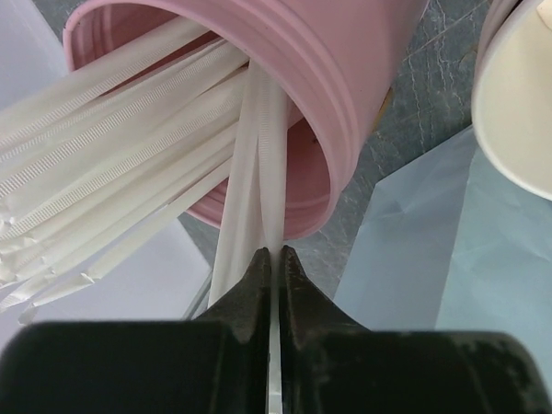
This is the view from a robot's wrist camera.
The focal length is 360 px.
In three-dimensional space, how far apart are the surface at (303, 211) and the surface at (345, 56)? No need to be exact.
It comes to 2 in.
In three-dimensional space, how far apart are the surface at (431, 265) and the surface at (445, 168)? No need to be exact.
It comes to 3 in.
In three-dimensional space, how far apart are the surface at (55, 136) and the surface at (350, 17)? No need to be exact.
It comes to 4 in.
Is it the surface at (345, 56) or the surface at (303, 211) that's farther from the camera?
The surface at (303, 211) is more distant.
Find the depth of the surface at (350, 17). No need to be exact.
Approximately 4 in.
